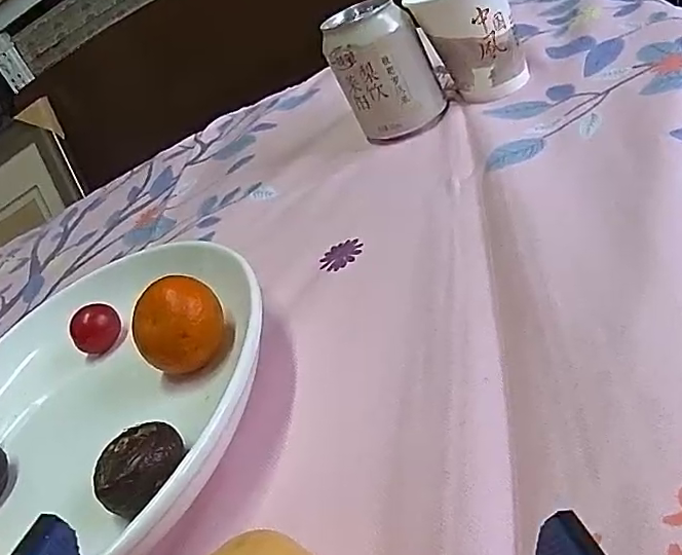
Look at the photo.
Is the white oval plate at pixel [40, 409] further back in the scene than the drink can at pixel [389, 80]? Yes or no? No
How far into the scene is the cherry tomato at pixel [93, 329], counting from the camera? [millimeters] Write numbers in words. Three hundred fifty millimetres
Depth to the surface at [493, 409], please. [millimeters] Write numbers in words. Two hundred nine millimetres
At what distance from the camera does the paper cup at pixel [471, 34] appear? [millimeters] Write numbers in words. Three hundred eighty-seven millimetres
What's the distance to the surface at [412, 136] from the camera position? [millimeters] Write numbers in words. Four hundred twenty-six millimetres
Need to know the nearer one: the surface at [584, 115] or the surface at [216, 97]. The surface at [584, 115]
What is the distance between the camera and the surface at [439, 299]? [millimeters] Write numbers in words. Two hundred seventy-three millimetres
